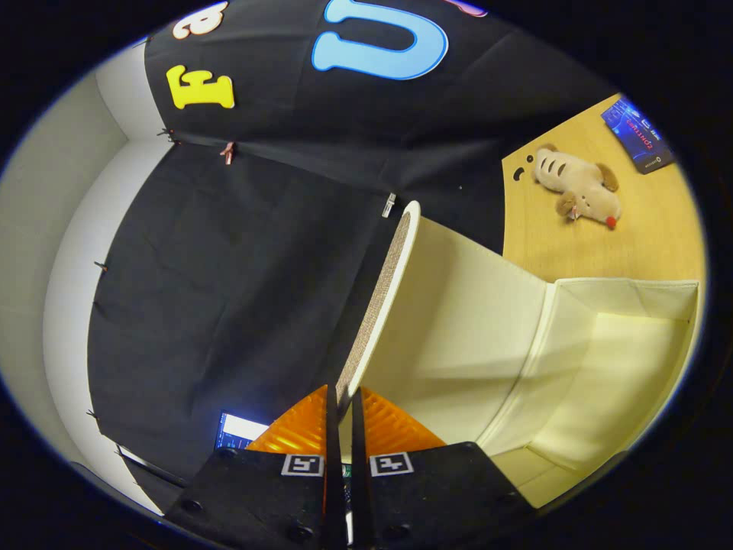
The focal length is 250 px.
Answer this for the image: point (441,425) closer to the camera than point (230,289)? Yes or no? yes
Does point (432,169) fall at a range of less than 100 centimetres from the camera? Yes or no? yes
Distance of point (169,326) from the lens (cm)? The z-distance from the camera to point (169,326) is 72.4 centimetres.
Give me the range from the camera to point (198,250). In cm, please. The distance between the camera and point (198,250) comes out to 81.6 centimetres.
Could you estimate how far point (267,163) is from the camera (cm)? Point (267,163) has a depth from the camera of 93.0 centimetres.
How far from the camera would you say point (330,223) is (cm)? The distance between the camera and point (330,223) comes out to 88.6 centimetres.
